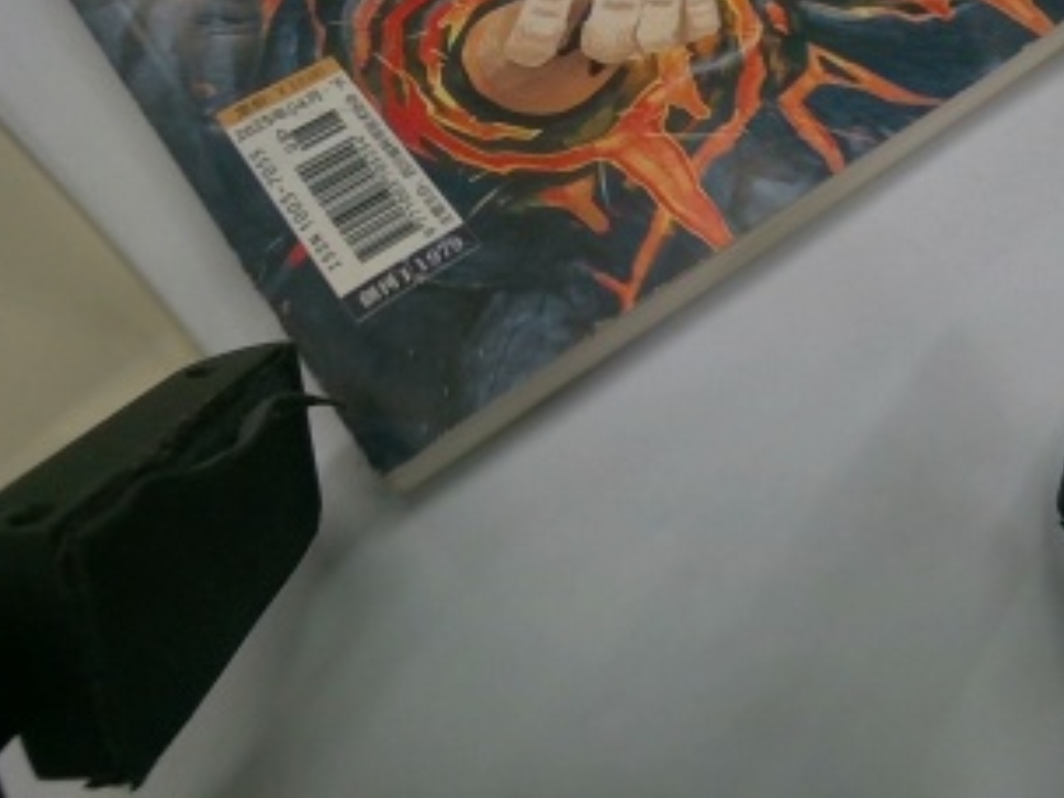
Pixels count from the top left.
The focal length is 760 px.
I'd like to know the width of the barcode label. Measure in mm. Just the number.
22

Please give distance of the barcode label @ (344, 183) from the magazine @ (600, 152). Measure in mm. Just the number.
40

